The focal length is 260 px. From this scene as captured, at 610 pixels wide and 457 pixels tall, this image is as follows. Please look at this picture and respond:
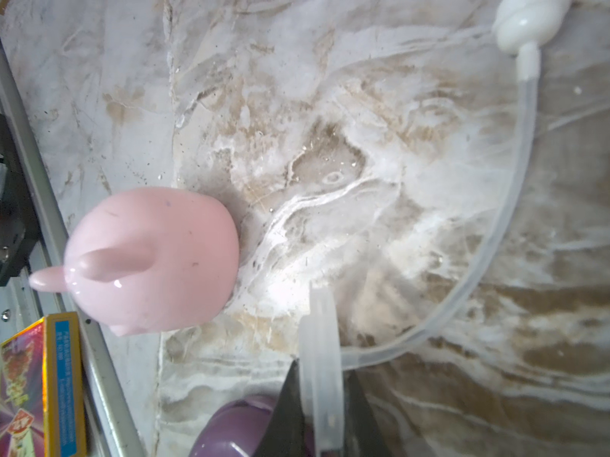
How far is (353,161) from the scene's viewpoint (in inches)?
4.30

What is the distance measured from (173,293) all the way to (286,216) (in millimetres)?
56

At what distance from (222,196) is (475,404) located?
0.14 m

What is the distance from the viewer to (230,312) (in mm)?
133

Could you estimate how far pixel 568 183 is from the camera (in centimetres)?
7.4

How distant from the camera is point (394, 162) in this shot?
10.1 centimetres

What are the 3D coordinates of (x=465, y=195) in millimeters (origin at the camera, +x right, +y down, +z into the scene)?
(57, -11, 87)

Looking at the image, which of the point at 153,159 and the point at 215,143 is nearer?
the point at 215,143

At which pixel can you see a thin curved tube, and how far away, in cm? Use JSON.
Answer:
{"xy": [504, 220], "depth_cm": 8.1}

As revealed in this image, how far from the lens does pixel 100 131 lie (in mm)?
216

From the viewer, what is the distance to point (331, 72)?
0.12 m

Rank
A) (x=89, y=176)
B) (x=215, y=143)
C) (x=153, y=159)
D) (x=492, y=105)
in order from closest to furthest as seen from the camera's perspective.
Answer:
(x=492, y=105)
(x=215, y=143)
(x=153, y=159)
(x=89, y=176)

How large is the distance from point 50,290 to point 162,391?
0.254 ft

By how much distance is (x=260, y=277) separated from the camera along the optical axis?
12.6 cm

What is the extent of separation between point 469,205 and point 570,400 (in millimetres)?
60

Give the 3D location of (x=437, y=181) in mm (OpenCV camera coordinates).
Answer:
(50, -17, 92)

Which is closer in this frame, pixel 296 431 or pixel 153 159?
pixel 296 431

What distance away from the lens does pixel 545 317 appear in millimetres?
74

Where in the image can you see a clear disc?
[320,336]
